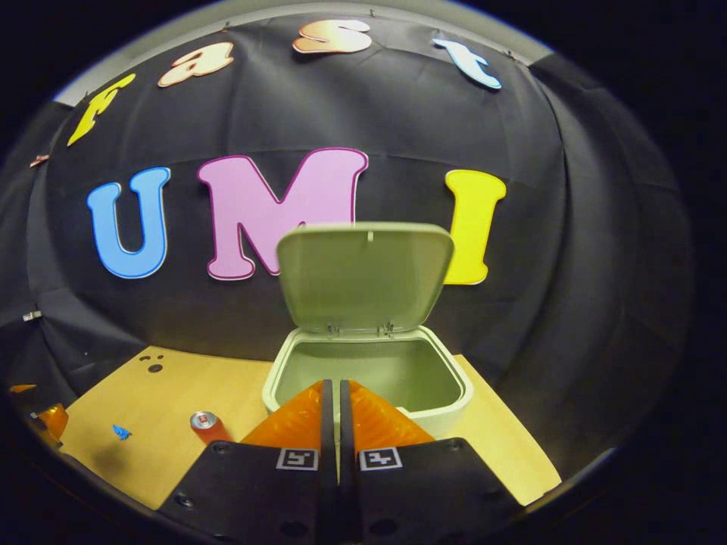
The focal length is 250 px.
[request] I want to know how far the can located at (204, 424) is from the camera.
[reply] 26.5 cm
[request] Estimate the distance between the camera and the bin located at (439, 363).
[reply] 25.6 cm
[request] From where this photo was taken, how far away is the surface at (282, 297)?
[reply] 52.2 cm
[request] Length of the straight line joining the can located at (204, 424) and the bin located at (439, 363)?
[reply] 38.6 cm
[request] What's the range from the camera to the surface at (308, 117)?
[reply] 38.2 cm
